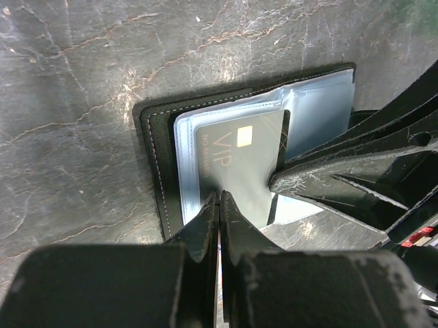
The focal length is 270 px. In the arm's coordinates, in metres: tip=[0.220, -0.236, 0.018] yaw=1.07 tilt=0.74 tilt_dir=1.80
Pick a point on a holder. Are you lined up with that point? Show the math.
Holder: at (154, 150)
Spot straight below the gripper: (207, 191)
Offset right in the image: about -0.032 m
Offset up in the image: about 0.035 m
Image right, in the arm's axes = (cos(yaw), sin(yaw)) = (cos(1.07), sin(1.07)) = (0.480, 0.877)
Image up, in the arm's axes = (-sin(yaw), cos(yaw)) = (-0.877, 0.480)
Move = offset right * image right + offset up * image up = -0.032 * (0.480, 0.877) + 0.035 * (-0.877, 0.480) = (-0.046, -0.011) m
Target = tip + move = (0.220, -0.236) + (-0.046, -0.011) = (0.174, -0.247) m
Length of the move = sqrt((-0.046)^2 + (-0.011)^2) = 0.047 m
Lined up (within 0.02 m)? 0.047 >= 0.02, so no
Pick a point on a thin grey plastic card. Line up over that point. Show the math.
Thin grey plastic card: at (239, 157)
Spot straight below the gripper: (207, 191)
Offset right in the image: about 0.014 m
Offset up in the image: about 0.022 m
Image right, in the arm's axes = (cos(yaw), sin(yaw)) = (cos(1.07), sin(1.07)) = (0.480, 0.877)
Image up, in the arm's axes = (-sin(yaw), cos(yaw)) = (-0.877, 0.480)
Move = offset right * image right + offset up * image up = 0.014 * (0.480, 0.877) + 0.022 * (-0.877, 0.480) = (-0.013, 0.023) m
Target = tip + move = (0.220, -0.236) + (-0.013, 0.023) = (0.207, -0.213) m
Length of the move = sqrt((-0.013)^2 + 0.023^2) = 0.026 m
Lined up before moving (within 0.02 m)? 0.026 >= 0.02, so no
